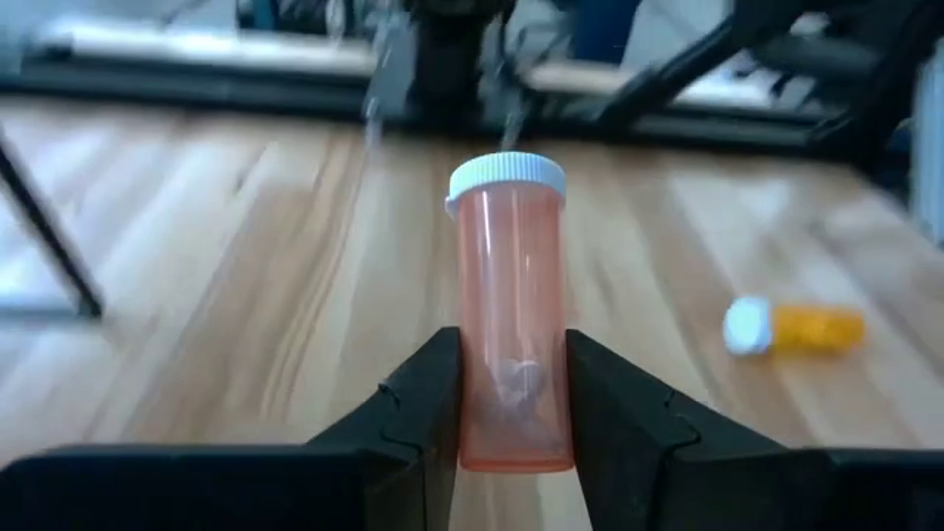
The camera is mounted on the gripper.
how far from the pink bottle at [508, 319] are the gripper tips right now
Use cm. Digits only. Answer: 1.7
